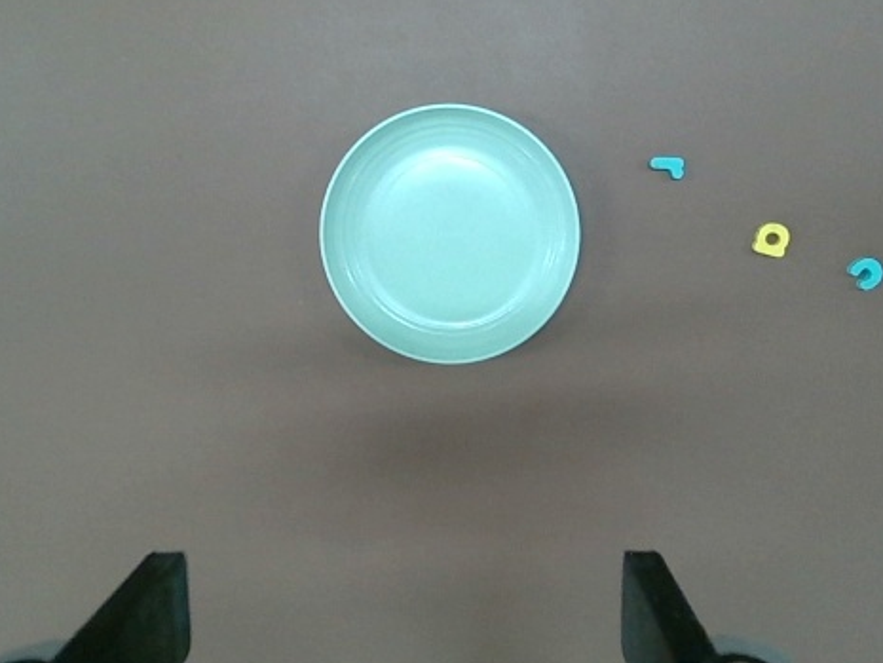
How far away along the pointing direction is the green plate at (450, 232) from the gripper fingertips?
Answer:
roughly 419mm
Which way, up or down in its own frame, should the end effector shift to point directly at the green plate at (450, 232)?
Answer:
up
